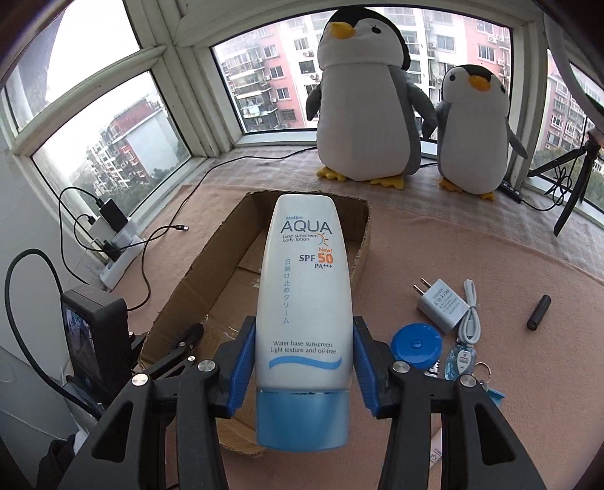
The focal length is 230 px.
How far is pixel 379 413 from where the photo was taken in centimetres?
6.2

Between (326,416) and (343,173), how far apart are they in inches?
14.09

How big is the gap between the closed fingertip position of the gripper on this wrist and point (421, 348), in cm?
12.3

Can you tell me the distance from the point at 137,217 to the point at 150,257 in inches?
6.14

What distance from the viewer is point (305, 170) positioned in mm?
424

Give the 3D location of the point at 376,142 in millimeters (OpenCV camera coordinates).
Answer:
(108, -177, 299)

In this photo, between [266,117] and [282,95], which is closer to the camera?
[282,95]

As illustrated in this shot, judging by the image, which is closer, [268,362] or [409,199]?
[268,362]

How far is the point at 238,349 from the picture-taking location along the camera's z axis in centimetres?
8.6

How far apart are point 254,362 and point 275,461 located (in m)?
0.155

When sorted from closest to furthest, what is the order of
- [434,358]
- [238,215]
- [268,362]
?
[268,362]
[434,358]
[238,215]

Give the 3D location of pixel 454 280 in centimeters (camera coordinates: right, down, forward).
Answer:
(17.4, 2.2, 22.8)

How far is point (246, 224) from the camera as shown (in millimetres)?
305

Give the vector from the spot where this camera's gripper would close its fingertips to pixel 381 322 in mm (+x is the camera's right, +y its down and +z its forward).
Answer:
(79, 25, 94)

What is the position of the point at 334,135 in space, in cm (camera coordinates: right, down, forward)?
(4.8, -19.7, 32.2)

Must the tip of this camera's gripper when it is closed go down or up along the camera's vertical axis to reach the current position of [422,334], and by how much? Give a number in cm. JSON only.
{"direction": "down", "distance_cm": 3.1}

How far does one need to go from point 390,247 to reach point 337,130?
0.195 m

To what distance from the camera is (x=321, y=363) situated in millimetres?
90

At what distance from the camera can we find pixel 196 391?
6.0 cm

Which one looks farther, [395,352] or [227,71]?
[227,71]

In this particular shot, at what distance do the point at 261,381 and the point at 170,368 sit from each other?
14.3 cm

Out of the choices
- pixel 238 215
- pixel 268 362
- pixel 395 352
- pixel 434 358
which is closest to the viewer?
pixel 268 362

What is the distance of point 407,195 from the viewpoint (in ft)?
1.075

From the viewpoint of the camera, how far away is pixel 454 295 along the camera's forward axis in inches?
7.76

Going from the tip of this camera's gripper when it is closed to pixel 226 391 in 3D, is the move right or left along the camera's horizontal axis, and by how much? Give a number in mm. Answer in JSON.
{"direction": "left", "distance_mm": 27}

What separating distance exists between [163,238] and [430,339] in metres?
0.463

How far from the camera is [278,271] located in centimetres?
10.9
